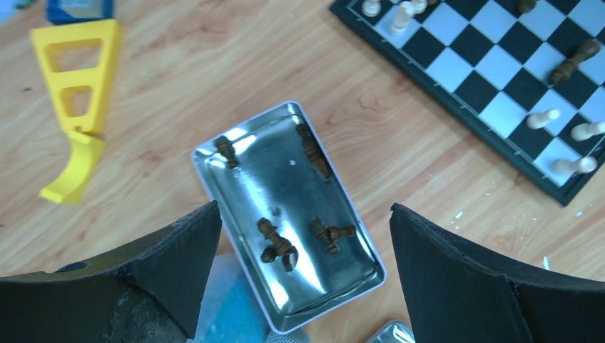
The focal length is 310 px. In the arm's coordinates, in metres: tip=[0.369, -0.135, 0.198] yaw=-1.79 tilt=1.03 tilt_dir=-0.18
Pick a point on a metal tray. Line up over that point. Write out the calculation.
Metal tray: pixel (274, 187)
Where the gripper would land: (317, 214)
Offset right in the picture ~ -0.046 m
Offset up in the picture ~ 0.028 m
Picture right, in the arm's axes = (cos(yaw), sin(yaw)) = (cos(-1.79), sin(-1.79)) = (-0.217, -0.976)
Picture up, in the arm's axes = (-sin(yaw), cos(yaw)) = (0.976, -0.217)
Move = offset right * picture right + offset up * picture up = -0.046 * (-0.217, -0.976) + 0.028 * (0.976, -0.217) = (0.037, 0.039) m
Target = tip + move = (0.369, -0.135) + (0.037, 0.039) = (0.406, -0.096) m
Length of the move = sqrt(0.037**2 + 0.039**2) = 0.054 m
Lined up before moving (within 0.02 m)? 0.054 >= 0.02, so no
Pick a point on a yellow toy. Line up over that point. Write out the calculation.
Yellow toy: pixel (63, 191)
Where the gripper would land: (317, 214)
Offset right in the picture ~ -0.266 m
Offset up in the picture ~ 0.021 m
Picture right, in the arm's axes = (cos(yaw), sin(yaw)) = (cos(-1.79), sin(-1.79)) = (-0.217, -0.976)
Picture up, in the arm's axes = (-sin(yaw), cos(yaw)) = (0.976, -0.217)
Move = offset right * picture right + offset up * picture up = -0.266 * (-0.217, -0.976) + 0.021 * (0.976, -0.217) = (0.078, 0.255) m
Target = tip + move = (0.369, -0.135) + (0.078, 0.255) = (0.447, 0.120) m
Length of the move = sqrt(0.078**2 + 0.255**2) = 0.267 m
Lined up before moving (within 0.02 m)? 0.267 >= 0.02, so no
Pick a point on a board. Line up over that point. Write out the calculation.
Board: pixel (477, 51)
Where the gripper would land: (317, 214)
Offset right in the picture ~ 0.167 m
Offset up in the picture ~ 0.168 m
Picture right, in the arm's axes = (cos(yaw), sin(yaw)) = (cos(-1.79), sin(-1.79)) = (-0.217, -0.976)
Picture up, in the arm's axes = (-sin(yaw), cos(yaw)) = (0.976, -0.217)
Move = offset right * picture right + offset up * picture up = 0.167 * (-0.217, -0.976) + 0.168 * (0.976, -0.217) = (0.128, -0.199) m
Target = tip + move = (0.369, -0.135) + (0.128, -0.199) = (0.497, -0.334) m
Length of the move = sqrt(0.128**2 + (-0.199)**2) = 0.237 m
Lined up before moving (within 0.02 m)? 0.237 >= 0.02, so no
